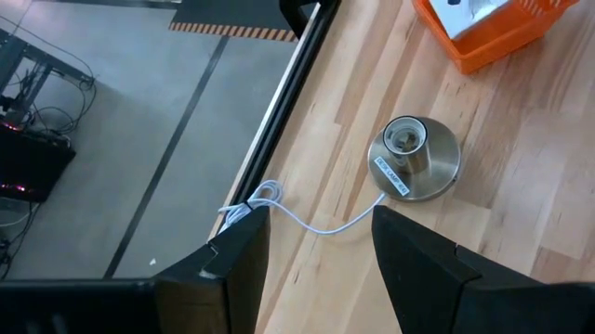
The distance between the lens and the point at (x=178, y=62) is seven feet.
From where the picture was taken, the point at (x=19, y=142) is about seven feet away.
From the point at (x=356, y=249) to the point at (x=19, y=142) it is nine feet.
The range from the camera to the point at (x=356, y=249) is one foot.
A straight line from the point at (x=178, y=62) to the point at (x=224, y=255) would be eight feet long.
The 3D distance between the point at (x=224, y=243) and the point at (x=174, y=237) comes to six feet.
